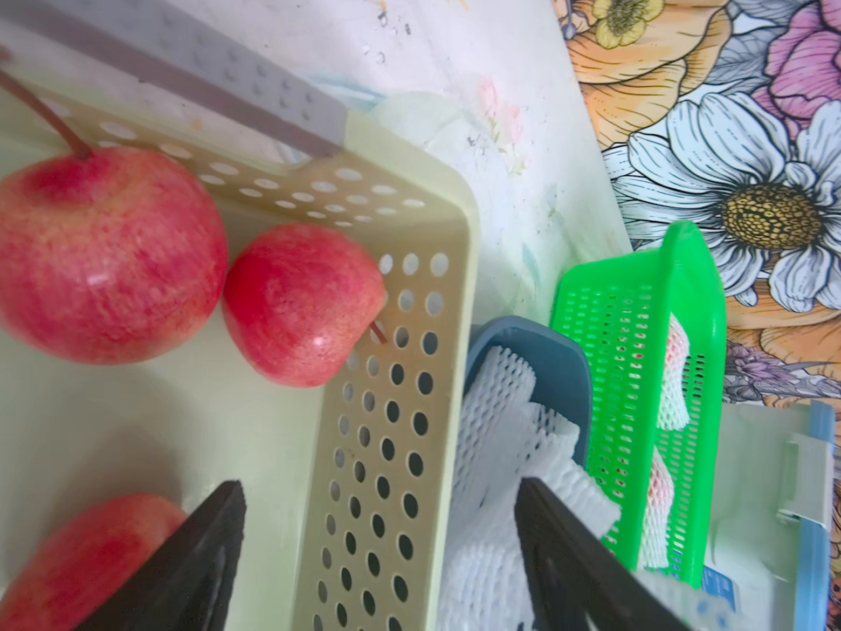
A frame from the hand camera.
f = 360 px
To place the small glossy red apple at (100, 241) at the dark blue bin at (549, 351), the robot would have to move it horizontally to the right in the image.
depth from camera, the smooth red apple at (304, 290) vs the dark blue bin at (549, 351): closer
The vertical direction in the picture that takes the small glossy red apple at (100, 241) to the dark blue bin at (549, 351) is down.
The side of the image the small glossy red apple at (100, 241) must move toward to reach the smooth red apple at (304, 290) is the right.
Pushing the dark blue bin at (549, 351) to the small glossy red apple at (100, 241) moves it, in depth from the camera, closer
